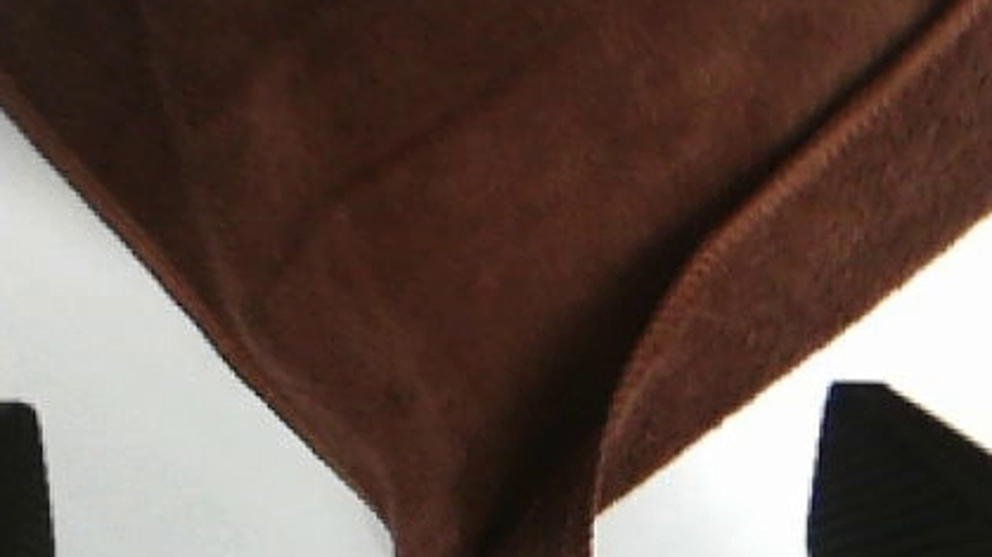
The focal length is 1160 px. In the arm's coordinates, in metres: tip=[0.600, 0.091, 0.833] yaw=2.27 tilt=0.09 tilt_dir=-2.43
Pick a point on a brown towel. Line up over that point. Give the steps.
Brown towel: pixel (526, 31)
Spot straight below the gripper: (415, 192)
Error right in the picture: about 0.019 m
Error up in the picture: about 0.031 m
Picture right, in the arm's axes = (cos(yaw), sin(yaw)) = (cos(2.27), sin(2.27)) = (-0.644, 0.765)
Picture up, in the arm's axes = (-sin(yaw), cos(yaw)) = (-0.765, -0.644)
Move = error right * picture right + error up * picture up = 0.019 * (-0.644, 0.765) + 0.031 * (-0.765, -0.644) = (-0.036, -0.005) m
Goal = tip + move = (0.600, 0.091) + (-0.036, -0.005) = (0.564, 0.086) m
Length of the move = sqrt((-0.036)^2 + (-0.005)^2) = 0.036 m
Already lined up (within 0.02 m)? 0.036 >= 0.02, so no
